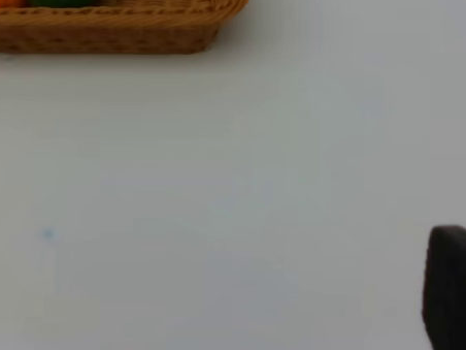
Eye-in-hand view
gap between jaw tips and the tan basket located at [84, 31]?
A. 226 millimetres
B. 1308 millimetres
C. 406 millimetres
D. 729 millimetres
-> C
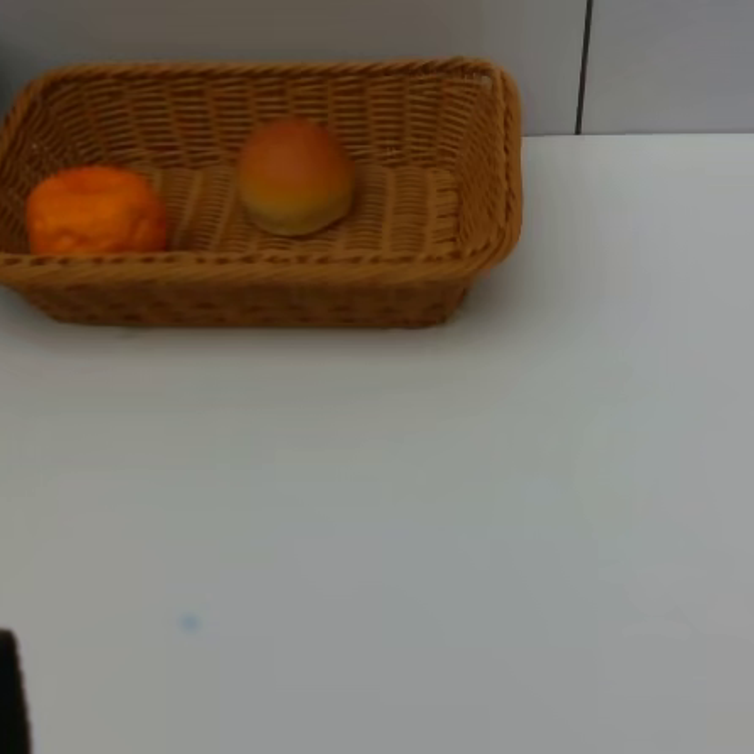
gap between jaw tips and the tan basket located at [230, 293]?
A. 193 millimetres
B. 410 millimetres
-> B
